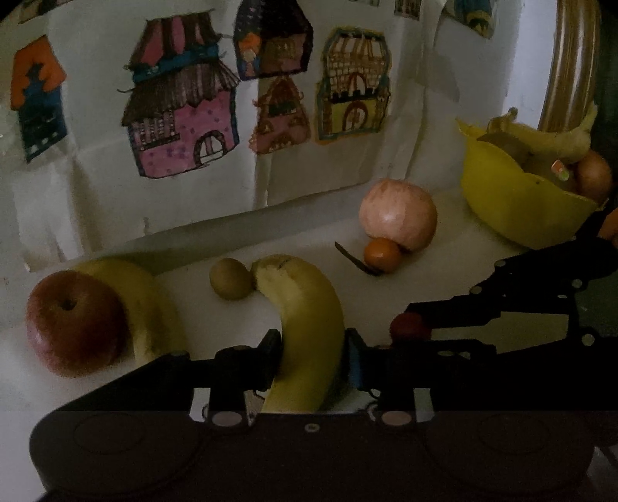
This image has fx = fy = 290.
Q: Centring the red apple at (75, 323) horizontally in the frame: does it need to travel right or left?
A: right
Q: In terms of distance from the camera, is the small orange at (382, 255) closer or farther than the red apple at (75, 323)?
A: farther
Q: With the yellow banana at (305, 317) as the fixed target, is the yellow bowl at (514, 209) moved down or up in the image?
A: down
Q: left or right: which way does the red apple at (75, 323) go to reach the yellow bowl at (514, 209)?
A: right
Q: As the image shows it, is the kiwi at (231, 279) left or right of the yellow bowl at (514, 209)?
A: left
Q: hey, in this photo is the yellow bowl at (514, 209) on the left or right side of the yellow banana at (305, 317)?
A: right
